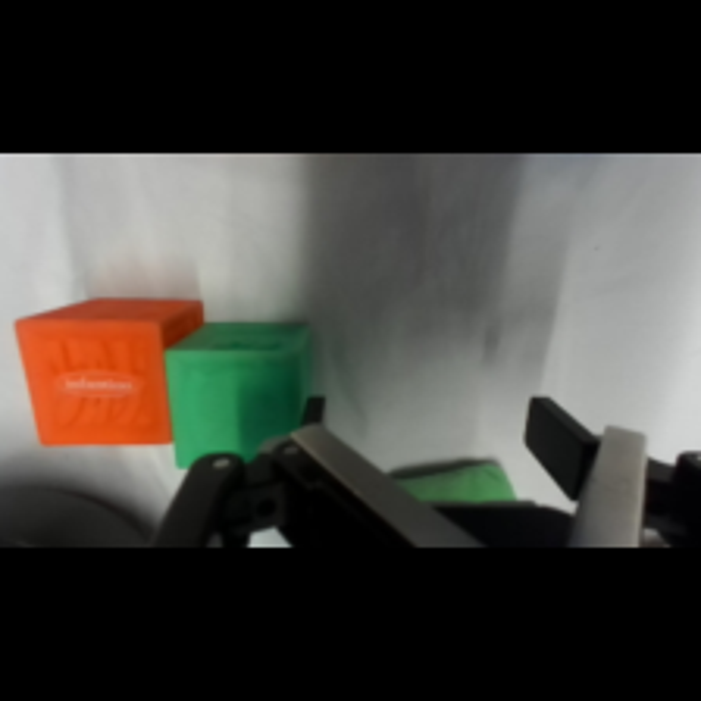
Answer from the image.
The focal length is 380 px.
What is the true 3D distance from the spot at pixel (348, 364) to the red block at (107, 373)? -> 4.3 inches
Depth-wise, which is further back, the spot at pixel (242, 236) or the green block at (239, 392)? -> the spot at pixel (242, 236)
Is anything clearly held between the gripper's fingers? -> No, nothing is clearly held
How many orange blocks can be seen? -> There is one orange block.
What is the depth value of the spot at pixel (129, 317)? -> 6.0 inches
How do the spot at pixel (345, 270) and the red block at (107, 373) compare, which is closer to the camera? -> the red block at (107, 373)
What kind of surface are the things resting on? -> A plain whitish-grey surface
